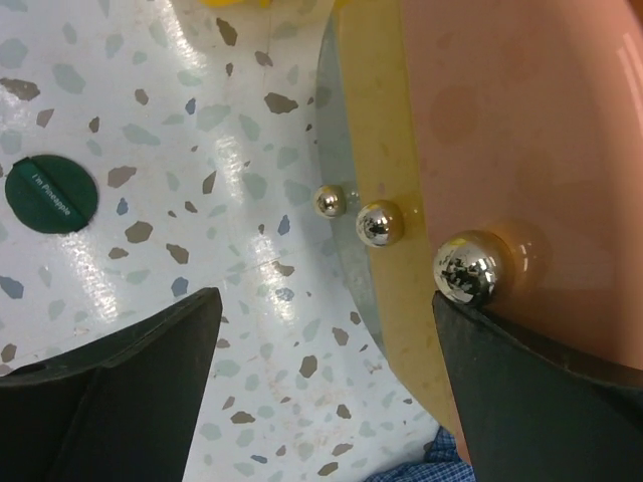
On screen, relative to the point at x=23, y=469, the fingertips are higher.
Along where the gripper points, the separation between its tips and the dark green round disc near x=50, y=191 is 10.5 cm.
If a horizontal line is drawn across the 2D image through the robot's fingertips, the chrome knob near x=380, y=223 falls above it.
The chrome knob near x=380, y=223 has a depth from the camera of 17.9 cm.
